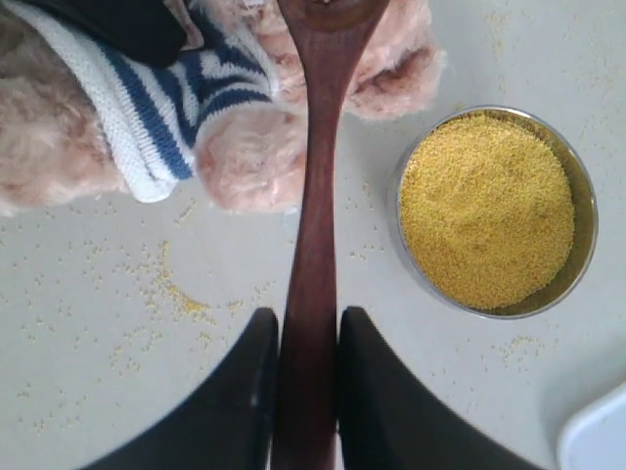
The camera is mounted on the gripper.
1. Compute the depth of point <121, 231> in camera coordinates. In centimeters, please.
33.0 centimeters
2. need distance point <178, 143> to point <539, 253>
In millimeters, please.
255 millimeters
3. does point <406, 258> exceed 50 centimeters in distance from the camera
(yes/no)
No
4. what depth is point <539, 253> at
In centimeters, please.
33.4 centimeters
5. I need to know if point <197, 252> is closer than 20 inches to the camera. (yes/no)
Yes
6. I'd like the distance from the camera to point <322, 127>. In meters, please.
0.113 meters
